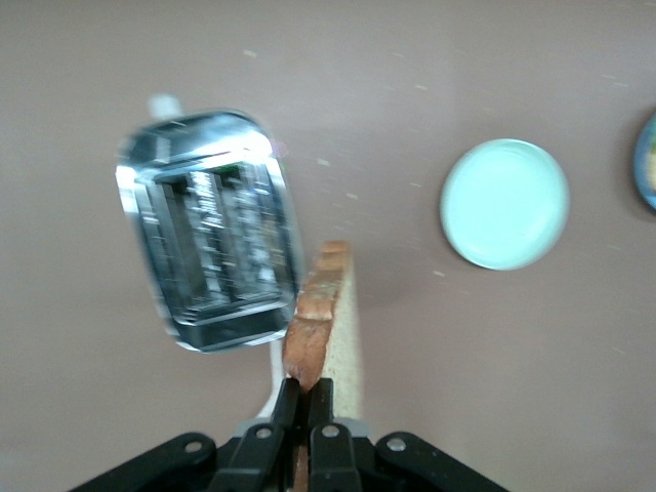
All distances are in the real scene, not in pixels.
spatial distance the spot at pixel (x=394, y=361) to the spot at pixel (x=368, y=197) = 11 inches
the spot at pixel (x=368, y=197) camera range = 24 inches
the spot at pixel (x=583, y=207) depth estimate = 25 inches
viewer distance to the spot at pixel (x=15, y=127) = 21 inches
depth of the spot at pixel (x=394, y=361) = 26 inches
which farther the spot at pixel (x=230, y=161) vs the spot at pixel (x=515, y=89) = the spot at pixel (x=515, y=89)
the spot at pixel (x=111, y=415) distance from viewpoint = 24 inches
the spot at pixel (x=583, y=207) → the spot at pixel (x=111, y=415) length = 32 inches
